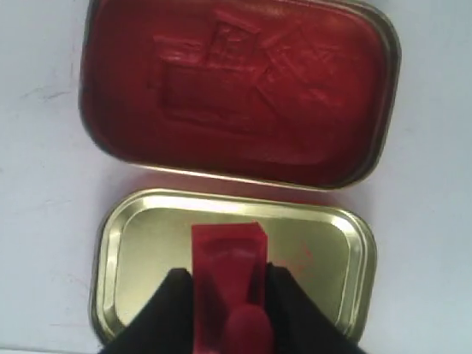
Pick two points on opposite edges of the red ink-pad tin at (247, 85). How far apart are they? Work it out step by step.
Physical size ≈ 14.0 cm
Endpoints: (82, 67), (392, 102)
Size in pixels = √((392 - 82)² + (102 - 67)²) = 312 px
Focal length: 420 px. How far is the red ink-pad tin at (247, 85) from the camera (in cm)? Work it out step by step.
Depth = focal length · physical size / size in pixels = 420 · 14.0 / 312 = 18.8 cm
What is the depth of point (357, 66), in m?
0.201
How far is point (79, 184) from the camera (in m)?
0.203
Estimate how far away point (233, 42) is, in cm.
19.2
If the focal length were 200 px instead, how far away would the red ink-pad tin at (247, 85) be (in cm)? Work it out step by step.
Depth = focal length · physical size / size in pixels = 200 · 14.0 / 312 = 9.0 cm
